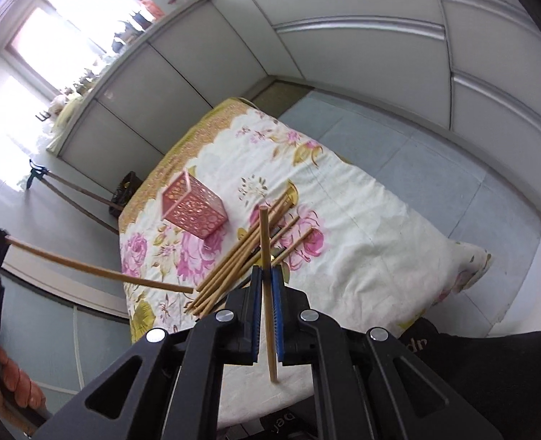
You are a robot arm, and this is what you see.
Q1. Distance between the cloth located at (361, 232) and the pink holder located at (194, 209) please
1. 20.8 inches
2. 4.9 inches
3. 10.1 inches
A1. 3

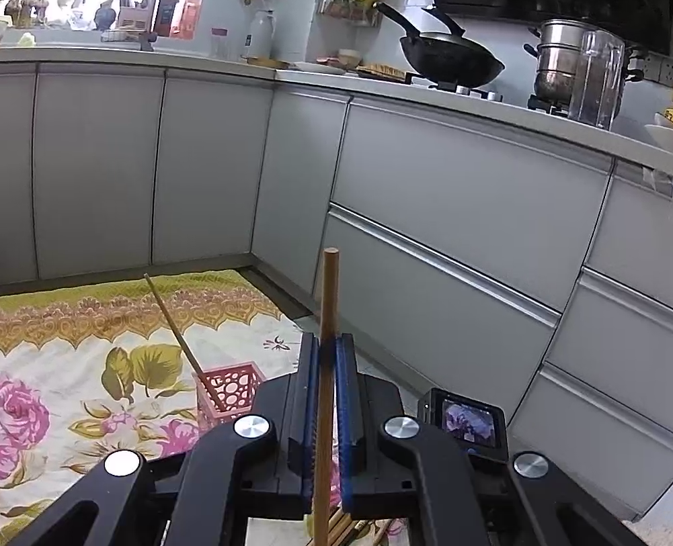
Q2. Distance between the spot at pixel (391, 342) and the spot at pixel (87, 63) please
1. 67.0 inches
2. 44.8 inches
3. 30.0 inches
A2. 2

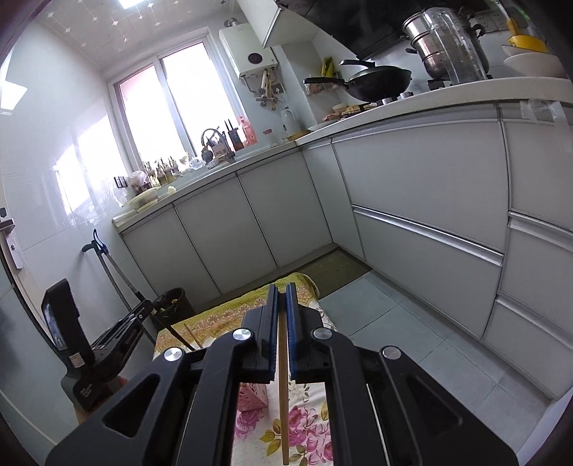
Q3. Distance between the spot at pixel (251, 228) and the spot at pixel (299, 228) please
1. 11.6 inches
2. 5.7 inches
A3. 1

